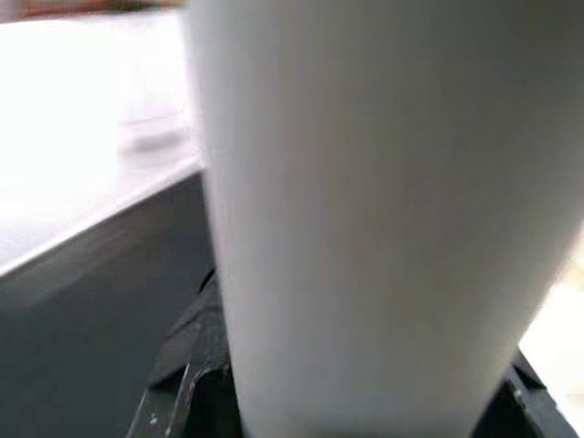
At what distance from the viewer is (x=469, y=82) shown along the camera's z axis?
0.129 feet

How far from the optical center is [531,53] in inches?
1.52

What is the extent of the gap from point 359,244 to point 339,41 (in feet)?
0.08

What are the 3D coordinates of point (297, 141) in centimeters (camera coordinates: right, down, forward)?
(0.0, -0.9, 4.5)

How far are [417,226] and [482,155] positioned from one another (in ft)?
0.04

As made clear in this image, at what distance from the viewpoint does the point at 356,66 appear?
0.04 m

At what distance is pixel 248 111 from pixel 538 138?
1.35 inches

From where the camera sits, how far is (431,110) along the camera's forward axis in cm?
4.1

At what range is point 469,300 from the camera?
0.169 ft

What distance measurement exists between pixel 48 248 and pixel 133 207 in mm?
99

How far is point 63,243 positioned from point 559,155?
1.463 ft

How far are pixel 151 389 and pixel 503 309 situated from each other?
0.06 m

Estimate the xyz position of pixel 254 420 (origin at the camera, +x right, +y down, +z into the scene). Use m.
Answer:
(-0.007, 0.034, 0.061)

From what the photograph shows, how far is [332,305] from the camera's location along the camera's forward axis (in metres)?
0.05

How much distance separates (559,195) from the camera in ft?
0.15

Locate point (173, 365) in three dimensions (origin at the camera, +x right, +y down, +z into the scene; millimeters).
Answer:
(-21, 26, 63)

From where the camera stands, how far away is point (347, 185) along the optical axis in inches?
1.80

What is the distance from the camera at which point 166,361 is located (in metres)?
0.06
